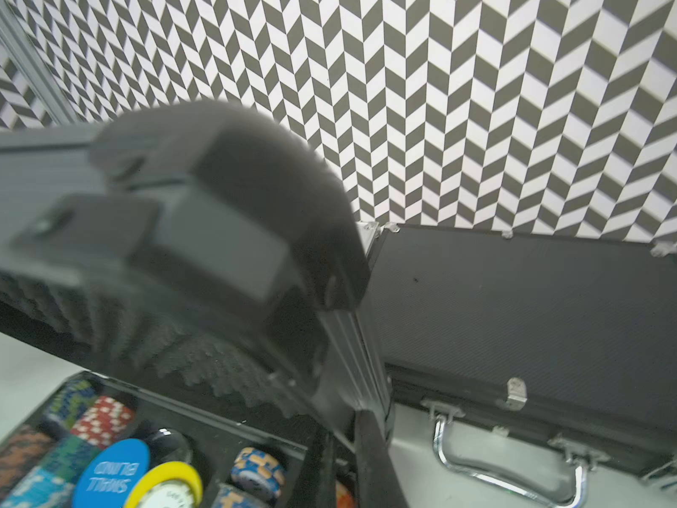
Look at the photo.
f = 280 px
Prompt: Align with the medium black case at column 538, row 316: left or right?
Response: Right.

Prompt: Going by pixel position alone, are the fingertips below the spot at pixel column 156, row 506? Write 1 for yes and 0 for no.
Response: 0.

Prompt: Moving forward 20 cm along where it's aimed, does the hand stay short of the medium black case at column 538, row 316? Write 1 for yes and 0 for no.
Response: 0

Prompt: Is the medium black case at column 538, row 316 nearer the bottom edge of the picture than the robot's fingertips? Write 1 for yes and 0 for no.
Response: 0.

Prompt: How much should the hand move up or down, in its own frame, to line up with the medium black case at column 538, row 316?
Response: Down: 7.3 cm.

